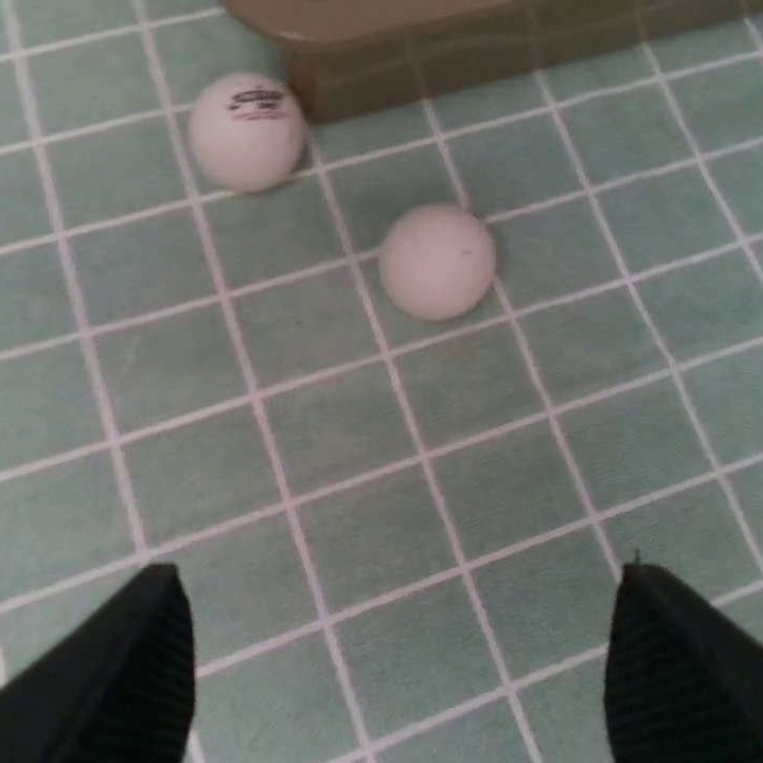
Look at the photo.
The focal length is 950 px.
The physical width of the plain ball at <437, 252> comes out to 40 mm.
